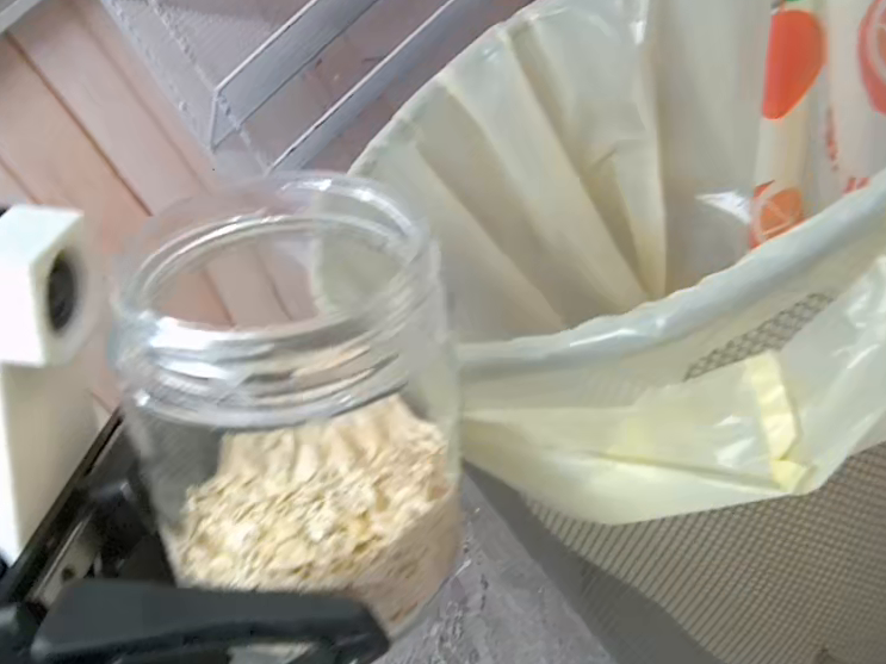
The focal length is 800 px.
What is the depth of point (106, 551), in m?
0.238
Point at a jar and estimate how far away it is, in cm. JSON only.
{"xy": [287, 404], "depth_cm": 17.9}
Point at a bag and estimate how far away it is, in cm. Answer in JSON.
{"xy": [693, 185], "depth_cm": 42.0}
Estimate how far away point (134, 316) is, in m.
0.182
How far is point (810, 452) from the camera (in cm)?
20.8
